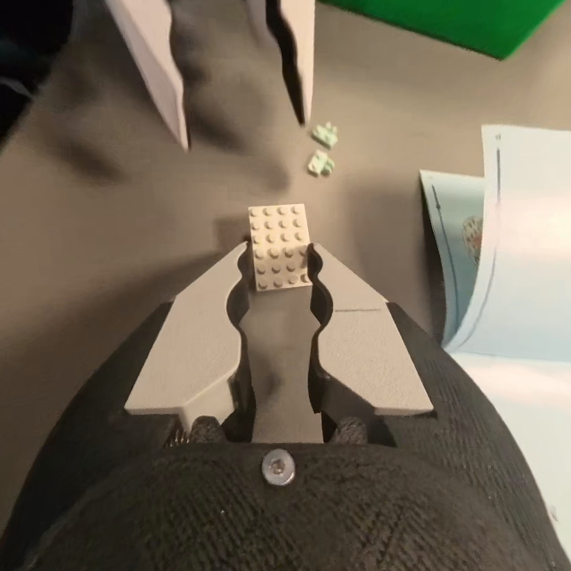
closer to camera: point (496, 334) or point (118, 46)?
Point (496, 334).
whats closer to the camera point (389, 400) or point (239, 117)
Point (389, 400).
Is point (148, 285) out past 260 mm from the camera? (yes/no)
No.
